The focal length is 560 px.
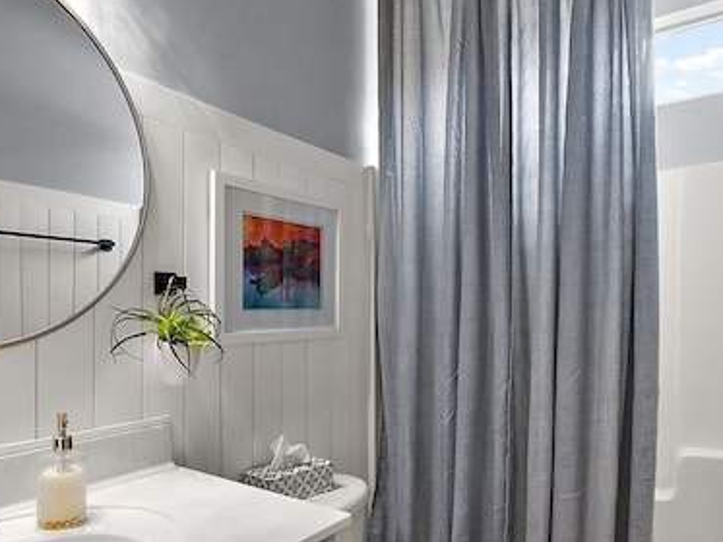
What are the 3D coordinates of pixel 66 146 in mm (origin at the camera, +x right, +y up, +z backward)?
(-593, 248, -1122)

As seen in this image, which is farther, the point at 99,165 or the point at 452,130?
the point at 452,130

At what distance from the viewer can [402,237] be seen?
1907mm

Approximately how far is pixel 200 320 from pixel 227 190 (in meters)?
0.36

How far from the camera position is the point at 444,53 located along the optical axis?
1.92 meters

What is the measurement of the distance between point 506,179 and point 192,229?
3.10 ft

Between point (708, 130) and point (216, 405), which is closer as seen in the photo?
point (216, 405)

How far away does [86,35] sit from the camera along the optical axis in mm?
1157

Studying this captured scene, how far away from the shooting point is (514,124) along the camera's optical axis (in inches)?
69.2

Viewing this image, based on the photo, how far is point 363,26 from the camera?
2206 millimetres

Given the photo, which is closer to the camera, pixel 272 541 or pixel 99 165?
pixel 272 541

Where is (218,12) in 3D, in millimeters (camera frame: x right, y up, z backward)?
(-396, 705, -1574)

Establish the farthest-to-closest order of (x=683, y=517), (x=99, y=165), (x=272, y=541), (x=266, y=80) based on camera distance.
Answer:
(x=683, y=517) → (x=266, y=80) → (x=99, y=165) → (x=272, y=541)

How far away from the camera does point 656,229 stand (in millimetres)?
1542

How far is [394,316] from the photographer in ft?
6.29

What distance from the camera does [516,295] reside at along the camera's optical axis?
1680 mm

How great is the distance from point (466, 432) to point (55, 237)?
1.24 meters

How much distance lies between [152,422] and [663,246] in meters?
1.95

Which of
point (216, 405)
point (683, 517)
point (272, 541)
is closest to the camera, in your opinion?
point (272, 541)

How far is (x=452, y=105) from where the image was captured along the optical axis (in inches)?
72.4

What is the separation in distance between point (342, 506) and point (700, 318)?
1.55 m

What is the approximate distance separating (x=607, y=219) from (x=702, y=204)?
2.82 ft

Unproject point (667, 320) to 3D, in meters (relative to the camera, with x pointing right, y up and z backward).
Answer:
(1.18, -0.20, -2.18)
